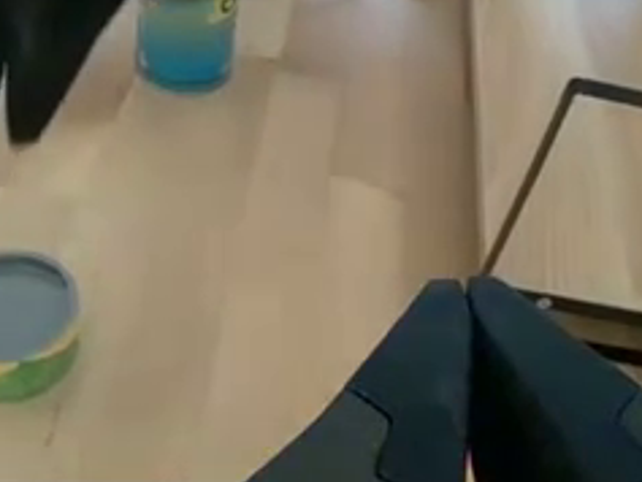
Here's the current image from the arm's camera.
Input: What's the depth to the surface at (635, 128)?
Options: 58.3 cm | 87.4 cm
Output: 58.3 cm
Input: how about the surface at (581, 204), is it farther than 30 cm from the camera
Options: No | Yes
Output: Yes
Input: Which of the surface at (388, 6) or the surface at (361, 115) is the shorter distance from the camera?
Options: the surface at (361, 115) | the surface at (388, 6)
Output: the surface at (361, 115)
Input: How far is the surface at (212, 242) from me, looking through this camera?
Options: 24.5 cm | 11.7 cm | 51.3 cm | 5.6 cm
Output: 51.3 cm
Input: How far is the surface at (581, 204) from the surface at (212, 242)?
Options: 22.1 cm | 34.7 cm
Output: 22.1 cm
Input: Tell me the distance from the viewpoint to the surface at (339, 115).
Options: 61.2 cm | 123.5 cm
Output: 61.2 cm
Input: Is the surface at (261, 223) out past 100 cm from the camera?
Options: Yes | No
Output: No
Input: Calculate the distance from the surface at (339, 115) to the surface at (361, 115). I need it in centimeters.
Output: 1.6 cm
